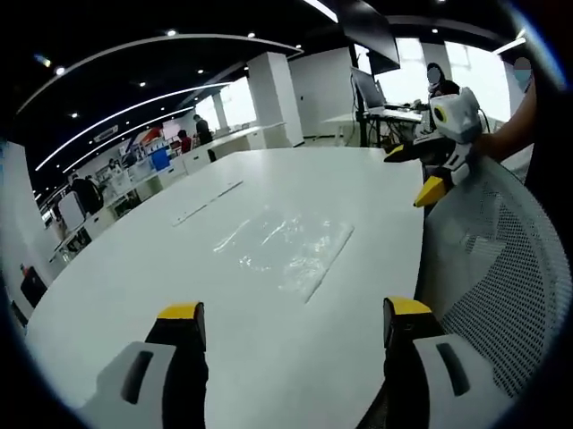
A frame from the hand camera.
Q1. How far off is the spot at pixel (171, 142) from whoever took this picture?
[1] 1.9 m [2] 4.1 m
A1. [2] 4.1 m

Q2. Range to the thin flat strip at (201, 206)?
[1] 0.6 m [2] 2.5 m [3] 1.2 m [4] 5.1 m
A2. [1] 0.6 m

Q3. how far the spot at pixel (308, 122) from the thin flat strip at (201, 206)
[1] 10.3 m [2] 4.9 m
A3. [2] 4.9 m

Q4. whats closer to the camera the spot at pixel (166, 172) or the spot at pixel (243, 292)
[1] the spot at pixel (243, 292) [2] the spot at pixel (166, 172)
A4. [1] the spot at pixel (243, 292)

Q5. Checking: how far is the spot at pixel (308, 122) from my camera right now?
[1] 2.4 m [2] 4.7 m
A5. [2] 4.7 m

